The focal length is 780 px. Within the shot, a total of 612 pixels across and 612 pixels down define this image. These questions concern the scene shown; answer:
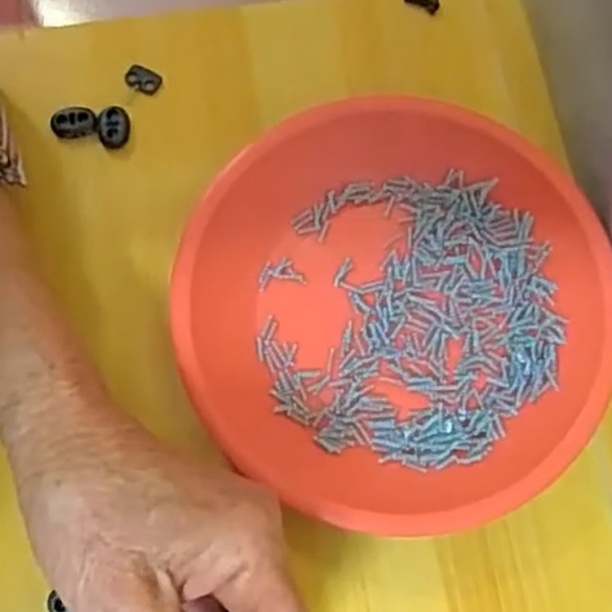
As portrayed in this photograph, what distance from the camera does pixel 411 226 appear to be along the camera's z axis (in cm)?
37.1

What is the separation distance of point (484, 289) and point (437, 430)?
0.231 ft

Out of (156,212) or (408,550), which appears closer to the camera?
(408,550)

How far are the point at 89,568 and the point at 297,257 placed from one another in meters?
0.173

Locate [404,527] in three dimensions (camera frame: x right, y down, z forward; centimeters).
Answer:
(4.0, 9.0, 31.9)

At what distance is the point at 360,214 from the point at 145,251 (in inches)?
4.16

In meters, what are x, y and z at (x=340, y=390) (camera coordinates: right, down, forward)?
(0.016, 0.038, 0.353)

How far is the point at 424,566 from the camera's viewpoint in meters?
0.337

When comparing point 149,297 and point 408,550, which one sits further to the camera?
point 149,297

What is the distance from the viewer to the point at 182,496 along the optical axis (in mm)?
257

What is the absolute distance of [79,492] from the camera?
0.823ft

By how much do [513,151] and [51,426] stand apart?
0.783 ft

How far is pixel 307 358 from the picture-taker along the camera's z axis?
1.171 feet

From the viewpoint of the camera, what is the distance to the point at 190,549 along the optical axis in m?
0.251

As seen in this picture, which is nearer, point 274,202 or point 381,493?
point 381,493

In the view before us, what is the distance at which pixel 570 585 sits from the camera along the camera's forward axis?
335 mm

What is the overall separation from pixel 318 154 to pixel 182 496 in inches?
7.05

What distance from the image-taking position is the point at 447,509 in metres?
0.319

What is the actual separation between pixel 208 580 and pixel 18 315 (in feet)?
0.375

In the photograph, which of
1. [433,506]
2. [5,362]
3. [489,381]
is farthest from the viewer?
[489,381]

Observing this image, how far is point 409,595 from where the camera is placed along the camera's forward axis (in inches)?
13.17

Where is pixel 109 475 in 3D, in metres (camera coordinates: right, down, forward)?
(-0.063, 0.054, 0.255)

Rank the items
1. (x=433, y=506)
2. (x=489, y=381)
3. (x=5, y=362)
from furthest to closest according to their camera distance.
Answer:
(x=489, y=381) > (x=433, y=506) > (x=5, y=362)
